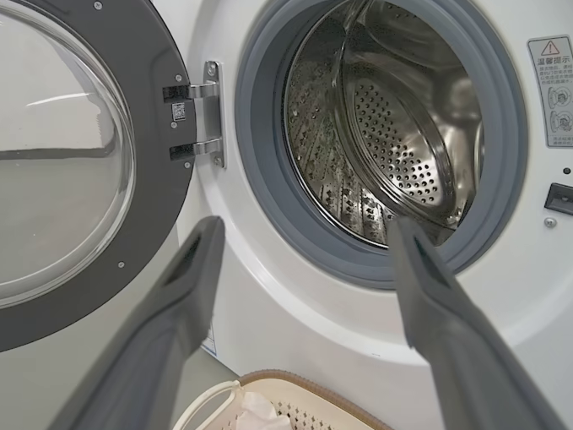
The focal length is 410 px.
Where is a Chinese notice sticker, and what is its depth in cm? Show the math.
Pixel: (549, 49)
Opposite edges: (548, 38), (569, 147)
Apparent span = √((569 − 548)² + (147 − 38)²) = 111 px
True span ≈ 8.5 cm
Distance from the camera = focal length × true span ÷ apparent span = 410 × 8.5 ÷ 111 = 31.4 cm
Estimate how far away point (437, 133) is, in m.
0.77
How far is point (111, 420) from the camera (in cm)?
6.2
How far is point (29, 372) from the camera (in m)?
0.76
